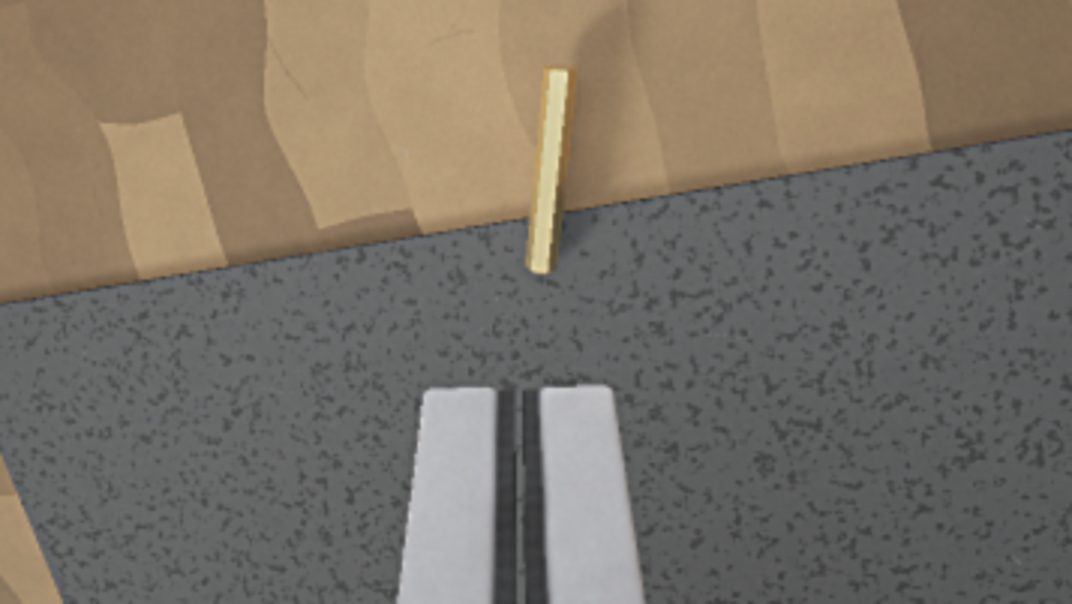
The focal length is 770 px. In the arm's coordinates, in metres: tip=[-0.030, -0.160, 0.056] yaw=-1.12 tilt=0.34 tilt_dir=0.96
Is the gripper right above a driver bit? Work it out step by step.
Driver bit: pixel (551, 169)
Where the gripper would land: (590, 199)
Error right in the picture ≈ -0.011 m
Error up in the picture ≈ 0.012 m
Picture right, in the arm's axes = (cos(yaw), sin(yaw)) = (cos(-1.12), sin(-1.12)) = (0.436, -0.900)
Picture up, in the arm's axes = (-sin(yaw), cos(yaw)) = (0.900, 0.436)
Move = error right × picture right + error up × picture up = -0.011 × (0.436, -0.900) + 0.012 × (0.900, 0.436) = (0.006, 0.015) m
Goal = tip + move = (-0.030, -0.160) + (0.006, 0.015) = (-0.024, -0.145) m
Length of the move = √(0.006² + 0.015²) = 0.016 m
Lined up (within 0.02 m)? 0.016 < 0.02, so yes
